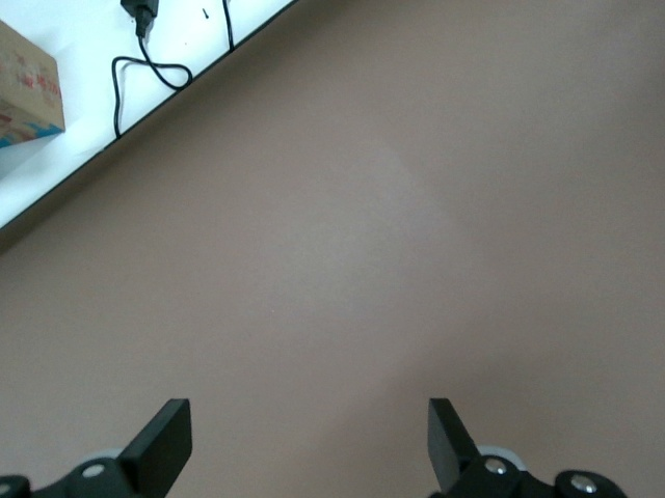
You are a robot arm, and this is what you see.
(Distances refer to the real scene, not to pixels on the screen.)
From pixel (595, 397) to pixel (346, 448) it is 31.1 cm.
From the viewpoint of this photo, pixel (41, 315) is 57.5 cm away.
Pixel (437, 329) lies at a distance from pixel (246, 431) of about 28.0 cm.
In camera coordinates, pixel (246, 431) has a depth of 52.1 cm.
